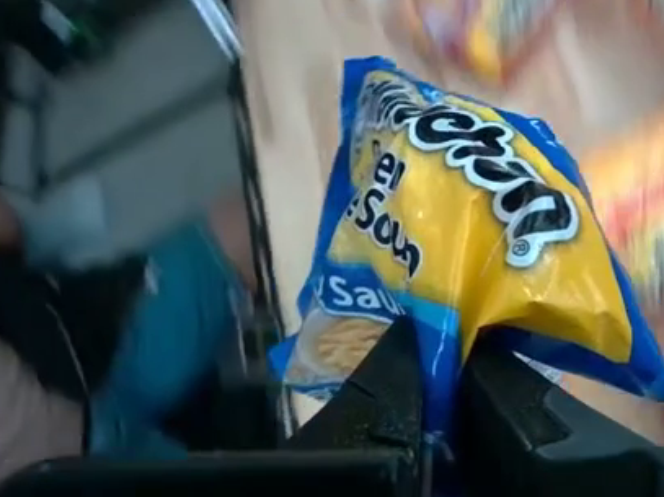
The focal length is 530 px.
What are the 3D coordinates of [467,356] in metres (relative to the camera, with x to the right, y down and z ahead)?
(0.022, 0.017, 0.082)

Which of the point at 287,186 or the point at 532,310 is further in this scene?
the point at 287,186

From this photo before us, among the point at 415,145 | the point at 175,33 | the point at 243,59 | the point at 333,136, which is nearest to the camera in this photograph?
the point at 415,145

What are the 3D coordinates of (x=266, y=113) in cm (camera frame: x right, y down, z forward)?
(-5.8, -12.4, 49.8)

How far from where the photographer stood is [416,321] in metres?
0.090

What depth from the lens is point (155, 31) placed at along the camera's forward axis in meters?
0.623

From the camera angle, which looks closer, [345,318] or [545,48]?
[345,318]

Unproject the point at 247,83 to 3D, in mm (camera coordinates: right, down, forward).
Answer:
(-79, -157, 521)

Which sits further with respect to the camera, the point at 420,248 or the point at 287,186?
the point at 287,186

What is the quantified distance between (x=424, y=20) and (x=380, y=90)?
0.300 metres

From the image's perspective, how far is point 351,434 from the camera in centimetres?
6.2

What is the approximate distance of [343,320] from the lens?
0.122m

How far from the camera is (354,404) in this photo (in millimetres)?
68

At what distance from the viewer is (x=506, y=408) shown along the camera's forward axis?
0.065 m

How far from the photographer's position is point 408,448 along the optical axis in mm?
58

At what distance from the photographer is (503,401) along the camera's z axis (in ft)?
0.219

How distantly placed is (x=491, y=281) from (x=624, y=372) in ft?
0.091

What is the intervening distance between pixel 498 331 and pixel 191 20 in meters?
0.583

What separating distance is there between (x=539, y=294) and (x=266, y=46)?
49.0 cm

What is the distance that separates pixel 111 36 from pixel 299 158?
1.119 ft

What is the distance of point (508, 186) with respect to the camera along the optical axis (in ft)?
0.300

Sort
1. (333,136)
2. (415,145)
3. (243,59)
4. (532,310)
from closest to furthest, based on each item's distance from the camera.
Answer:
(532,310)
(415,145)
(333,136)
(243,59)

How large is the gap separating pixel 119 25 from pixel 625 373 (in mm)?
693
